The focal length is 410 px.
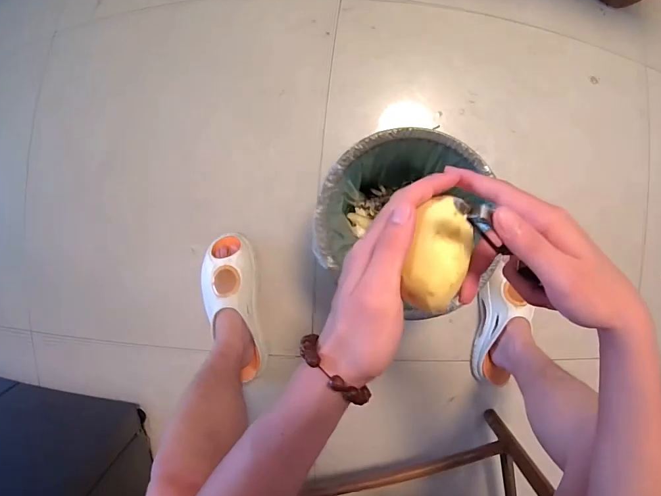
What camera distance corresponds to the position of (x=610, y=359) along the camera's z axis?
238 mm

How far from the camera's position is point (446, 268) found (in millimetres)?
260

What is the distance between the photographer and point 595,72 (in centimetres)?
76.4

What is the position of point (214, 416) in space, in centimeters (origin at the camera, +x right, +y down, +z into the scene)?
(-15.2, 20.2, 45.9)

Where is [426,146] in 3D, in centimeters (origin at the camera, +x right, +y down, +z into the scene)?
(13.3, -14.7, 55.4)

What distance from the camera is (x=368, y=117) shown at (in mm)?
795

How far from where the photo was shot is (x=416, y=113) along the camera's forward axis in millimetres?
791

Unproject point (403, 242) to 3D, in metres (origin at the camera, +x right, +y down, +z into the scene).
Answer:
(0.043, -0.004, 0.239)

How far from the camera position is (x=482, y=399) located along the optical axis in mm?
835

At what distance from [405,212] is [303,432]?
155mm

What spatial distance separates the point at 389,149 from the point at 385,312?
1.250ft

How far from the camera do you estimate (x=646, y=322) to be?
0.718 feet

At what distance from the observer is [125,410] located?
0.820 metres

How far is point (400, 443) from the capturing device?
843mm
